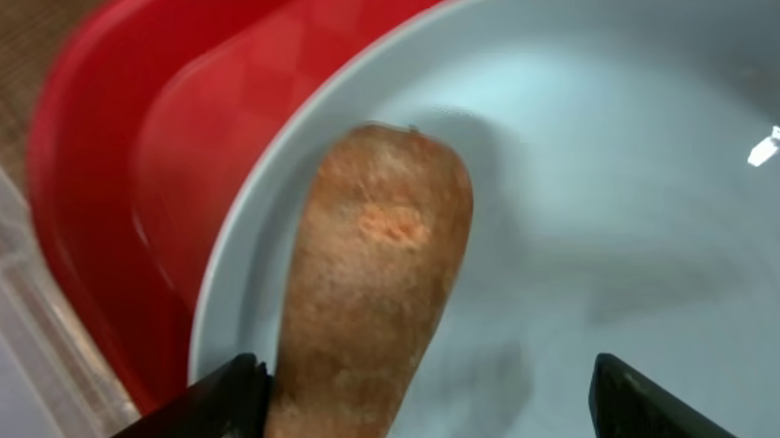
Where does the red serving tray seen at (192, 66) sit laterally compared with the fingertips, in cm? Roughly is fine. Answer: left 6
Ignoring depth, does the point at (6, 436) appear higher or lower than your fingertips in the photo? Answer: lower
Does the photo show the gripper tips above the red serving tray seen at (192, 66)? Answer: no
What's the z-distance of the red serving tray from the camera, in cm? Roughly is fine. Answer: 11
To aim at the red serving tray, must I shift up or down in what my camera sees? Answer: up
